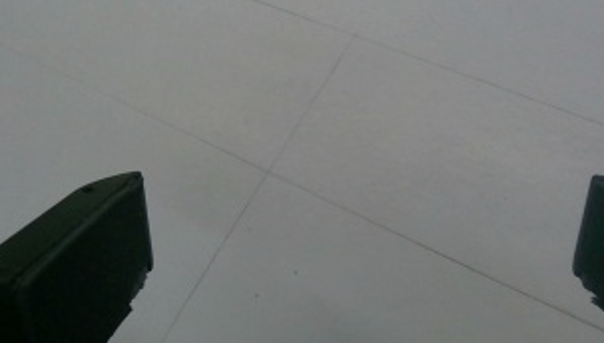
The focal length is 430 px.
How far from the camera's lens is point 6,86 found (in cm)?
24.7

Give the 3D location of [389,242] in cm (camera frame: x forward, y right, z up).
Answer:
(19.0, 3.9, -3.1)

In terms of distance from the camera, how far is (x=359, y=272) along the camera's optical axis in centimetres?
18.6

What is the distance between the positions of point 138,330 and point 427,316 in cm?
12.0

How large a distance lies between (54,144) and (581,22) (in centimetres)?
28.9

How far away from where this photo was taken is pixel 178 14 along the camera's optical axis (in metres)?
0.26

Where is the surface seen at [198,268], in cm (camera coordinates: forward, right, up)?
(19.3, -4.5, -4.2)

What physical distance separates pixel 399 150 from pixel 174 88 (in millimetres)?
124

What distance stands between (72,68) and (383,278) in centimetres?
20.4

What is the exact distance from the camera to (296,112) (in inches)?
8.74

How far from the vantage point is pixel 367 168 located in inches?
8.08

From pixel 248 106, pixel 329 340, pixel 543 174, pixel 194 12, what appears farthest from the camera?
pixel 194 12

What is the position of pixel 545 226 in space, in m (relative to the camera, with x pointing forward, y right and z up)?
(0.186, 0.107, -0.024)

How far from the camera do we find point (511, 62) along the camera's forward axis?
0.22 m

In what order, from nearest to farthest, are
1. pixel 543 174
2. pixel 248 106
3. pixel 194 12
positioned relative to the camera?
pixel 543 174
pixel 248 106
pixel 194 12

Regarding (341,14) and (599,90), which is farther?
(341,14)

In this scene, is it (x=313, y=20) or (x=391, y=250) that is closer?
(x=391, y=250)

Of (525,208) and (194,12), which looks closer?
(525,208)

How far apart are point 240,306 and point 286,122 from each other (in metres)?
0.09

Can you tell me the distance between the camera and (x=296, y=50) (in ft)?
0.78

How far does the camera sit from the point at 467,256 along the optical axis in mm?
184

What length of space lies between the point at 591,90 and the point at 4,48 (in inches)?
12.84

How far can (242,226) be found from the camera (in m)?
0.20
